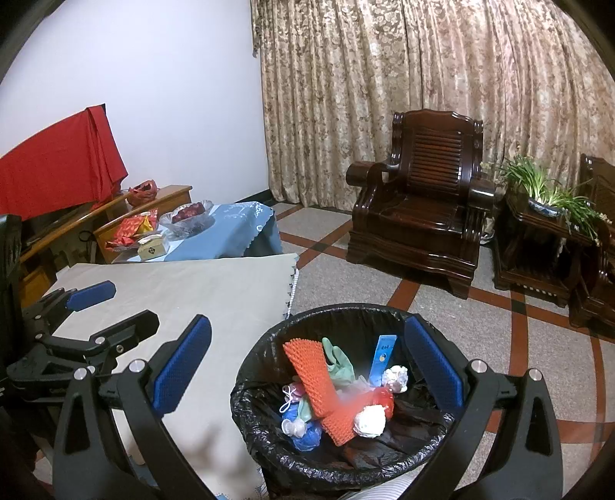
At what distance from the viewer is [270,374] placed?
0.34 meters

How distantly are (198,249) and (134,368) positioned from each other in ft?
2.65

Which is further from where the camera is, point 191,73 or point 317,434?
point 191,73

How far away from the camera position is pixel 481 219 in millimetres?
940

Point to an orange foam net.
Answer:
(315, 381)

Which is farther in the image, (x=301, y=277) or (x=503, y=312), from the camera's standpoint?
(x=301, y=277)

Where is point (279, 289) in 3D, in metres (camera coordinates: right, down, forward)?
(-0.073, 0.091, 0.570)

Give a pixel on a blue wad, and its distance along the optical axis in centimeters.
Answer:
(308, 437), 32.1 centimeters

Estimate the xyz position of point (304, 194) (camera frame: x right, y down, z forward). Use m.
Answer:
(-0.051, -0.625, 2.472)

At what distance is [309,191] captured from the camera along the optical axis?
2479 millimetres

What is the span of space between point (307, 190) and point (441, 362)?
2.50 m

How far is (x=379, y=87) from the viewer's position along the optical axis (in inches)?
59.98

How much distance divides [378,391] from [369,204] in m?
1.10

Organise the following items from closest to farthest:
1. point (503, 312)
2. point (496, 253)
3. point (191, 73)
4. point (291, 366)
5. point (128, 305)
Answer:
point (291, 366), point (128, 305), point (503, 312), point (496, 253), point (191, 73)

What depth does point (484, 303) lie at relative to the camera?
3.305 ft

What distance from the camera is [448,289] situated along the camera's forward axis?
1.16 meters

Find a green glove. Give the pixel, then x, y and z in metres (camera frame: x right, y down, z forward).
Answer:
[340,364], at (0.064, 0.225, 0.438)

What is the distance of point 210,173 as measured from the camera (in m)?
2.09

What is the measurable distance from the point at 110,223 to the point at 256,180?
175.4 cm

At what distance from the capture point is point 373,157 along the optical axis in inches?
76.80

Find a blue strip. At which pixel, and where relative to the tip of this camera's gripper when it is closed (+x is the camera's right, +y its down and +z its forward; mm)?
(383, 360), offset (144, 174, 284)
